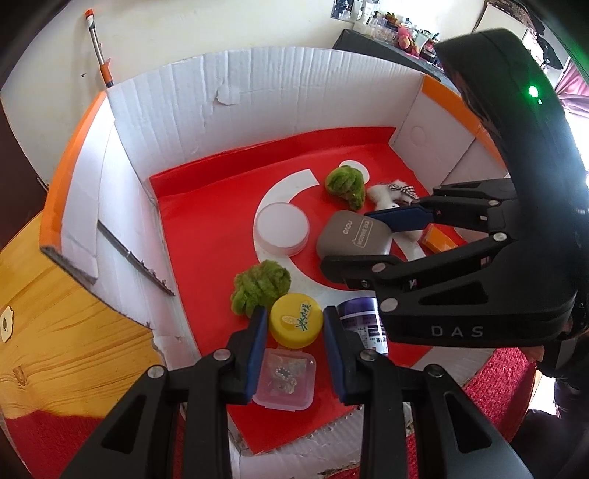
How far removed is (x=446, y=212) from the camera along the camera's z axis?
4.87 inches

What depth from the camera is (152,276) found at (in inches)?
4.20

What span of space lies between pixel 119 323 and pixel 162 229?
7.9 cm

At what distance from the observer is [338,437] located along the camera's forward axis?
0.309 feet

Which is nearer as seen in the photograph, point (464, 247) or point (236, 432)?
point (464, 247)

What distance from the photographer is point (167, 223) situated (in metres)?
0.15

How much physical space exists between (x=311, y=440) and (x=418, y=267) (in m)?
0.11

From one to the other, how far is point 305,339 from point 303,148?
0.16 m

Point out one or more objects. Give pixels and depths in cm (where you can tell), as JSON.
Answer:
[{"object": "purple bottle", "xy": [363, 324], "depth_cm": 11.5}, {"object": "small clear plastic box", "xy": [286, 380]}, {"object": "yellow round lid", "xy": [295, 320], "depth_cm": 11.3}, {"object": "red-floored cardboard box", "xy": [210, 205], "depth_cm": 16.5}]

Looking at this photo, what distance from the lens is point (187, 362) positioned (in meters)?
0.10

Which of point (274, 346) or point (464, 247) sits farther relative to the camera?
point (274, 346)

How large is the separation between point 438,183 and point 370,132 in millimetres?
92

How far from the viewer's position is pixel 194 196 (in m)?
0.17

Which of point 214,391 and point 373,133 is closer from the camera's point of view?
point 214,391

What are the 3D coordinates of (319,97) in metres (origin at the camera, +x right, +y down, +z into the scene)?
(0.020, -0.129, 0.151)

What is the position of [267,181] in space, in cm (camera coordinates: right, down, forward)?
(-2.3, -6.3, 18.2)

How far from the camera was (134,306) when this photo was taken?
0.241 feet

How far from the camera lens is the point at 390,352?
0.14 metres
